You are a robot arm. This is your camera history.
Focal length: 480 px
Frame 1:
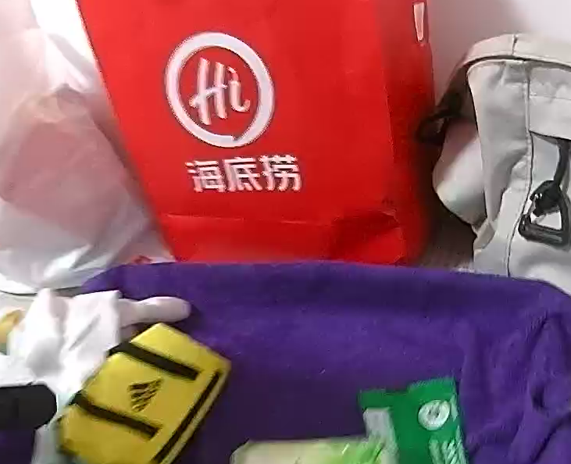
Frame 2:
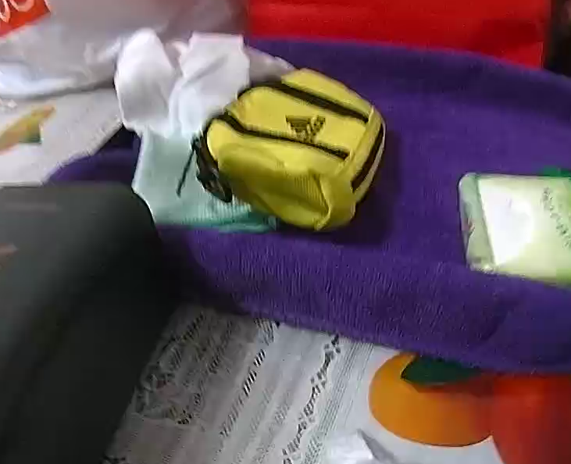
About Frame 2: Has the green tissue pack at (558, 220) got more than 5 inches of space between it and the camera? Yes.
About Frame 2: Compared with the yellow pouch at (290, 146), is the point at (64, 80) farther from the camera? Yes.
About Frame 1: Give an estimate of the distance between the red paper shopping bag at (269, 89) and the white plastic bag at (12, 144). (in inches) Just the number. 8.9
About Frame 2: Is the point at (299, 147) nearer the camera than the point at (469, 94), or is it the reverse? point at (299, 147)
